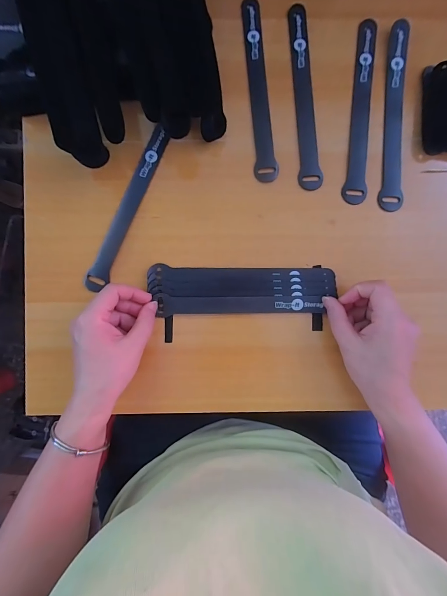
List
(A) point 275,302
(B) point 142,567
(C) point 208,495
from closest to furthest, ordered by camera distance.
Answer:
(B) point 142,567 < (C) point 208,495 < (A) point 275,302

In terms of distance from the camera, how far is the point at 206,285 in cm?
32.3

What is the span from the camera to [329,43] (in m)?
0.346

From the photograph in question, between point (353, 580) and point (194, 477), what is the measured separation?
120mm

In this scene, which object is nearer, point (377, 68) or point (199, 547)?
point (199, 547)

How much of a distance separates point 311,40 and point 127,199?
11.27 inches

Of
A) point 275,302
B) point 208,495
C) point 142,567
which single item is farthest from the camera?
point 275,302

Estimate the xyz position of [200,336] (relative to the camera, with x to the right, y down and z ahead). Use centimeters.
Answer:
(-2.6, 4.2, 32.8)

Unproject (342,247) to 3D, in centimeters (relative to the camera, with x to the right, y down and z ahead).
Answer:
(13.3, -5.6, 33.0)

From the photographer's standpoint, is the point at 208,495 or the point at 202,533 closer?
the point at 202,533

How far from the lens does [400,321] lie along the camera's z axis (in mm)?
268

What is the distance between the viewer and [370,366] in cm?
27.8

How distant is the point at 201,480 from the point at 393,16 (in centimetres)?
53.9

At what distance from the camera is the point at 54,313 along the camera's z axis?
34.3 cm

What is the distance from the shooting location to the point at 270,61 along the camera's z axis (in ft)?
1.117

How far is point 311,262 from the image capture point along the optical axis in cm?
32.7

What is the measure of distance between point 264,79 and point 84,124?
20.8 centimetres

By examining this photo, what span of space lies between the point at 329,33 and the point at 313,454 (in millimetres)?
484

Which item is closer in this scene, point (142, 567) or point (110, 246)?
point (142, 567)

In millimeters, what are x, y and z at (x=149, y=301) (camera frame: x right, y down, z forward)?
(-77, 3, 309)

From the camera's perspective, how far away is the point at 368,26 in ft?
1.140

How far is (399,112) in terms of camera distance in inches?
13.37

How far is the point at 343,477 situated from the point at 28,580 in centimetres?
29.7
